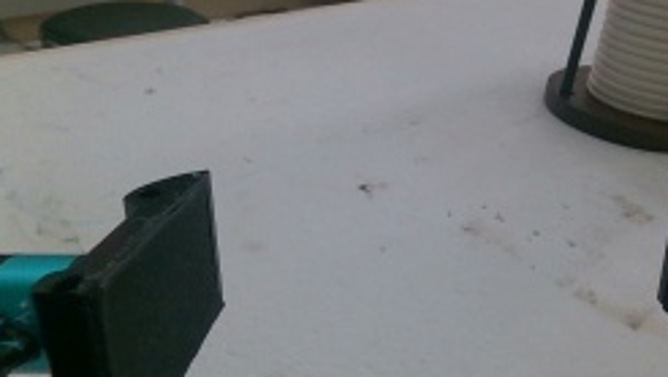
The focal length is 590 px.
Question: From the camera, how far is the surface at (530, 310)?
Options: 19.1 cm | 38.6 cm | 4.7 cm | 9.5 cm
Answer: 19.1 cm

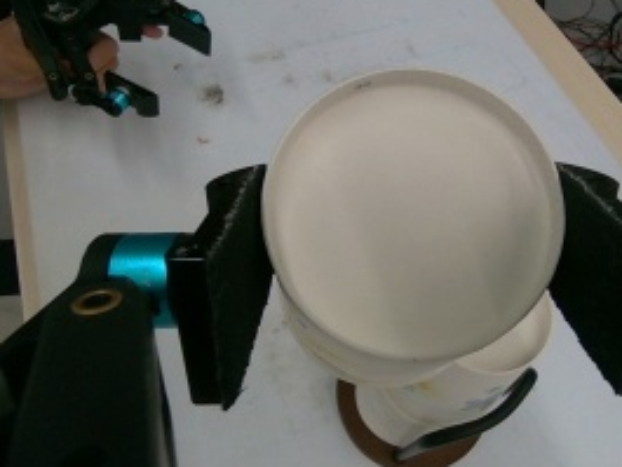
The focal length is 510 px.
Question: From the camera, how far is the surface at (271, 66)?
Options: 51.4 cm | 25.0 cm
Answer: 51.4 cm

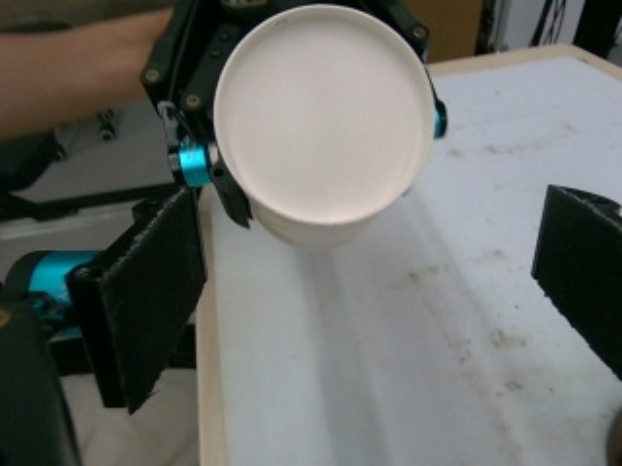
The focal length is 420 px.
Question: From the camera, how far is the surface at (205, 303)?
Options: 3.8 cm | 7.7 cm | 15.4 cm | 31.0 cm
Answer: 31.0 cm

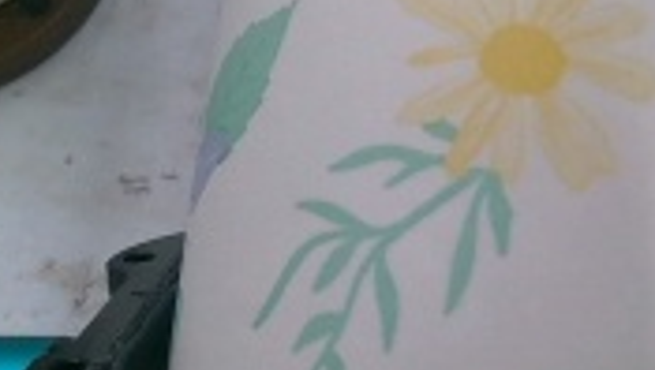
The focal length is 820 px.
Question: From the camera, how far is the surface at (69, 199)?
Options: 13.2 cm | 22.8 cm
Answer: 22.8 cm

